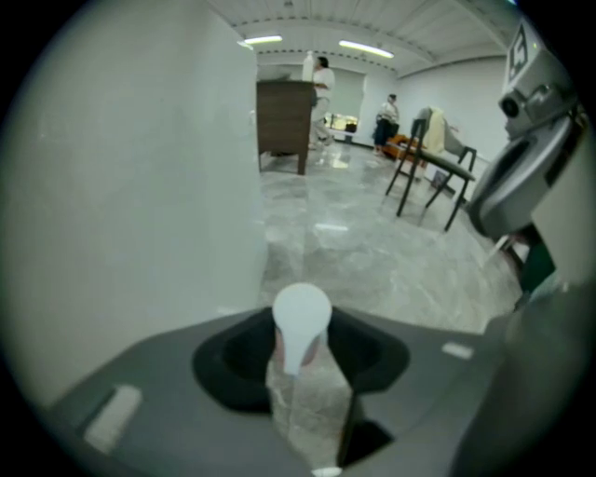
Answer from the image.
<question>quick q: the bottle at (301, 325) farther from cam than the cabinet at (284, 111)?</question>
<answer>no</answer>
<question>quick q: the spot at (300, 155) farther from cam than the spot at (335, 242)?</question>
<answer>yes</answer>
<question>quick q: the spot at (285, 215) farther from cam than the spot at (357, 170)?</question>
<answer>no</answer>
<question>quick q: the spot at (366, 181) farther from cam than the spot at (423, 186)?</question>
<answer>no</answer>
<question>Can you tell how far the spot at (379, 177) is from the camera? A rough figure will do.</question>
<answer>1388 mm</answer>
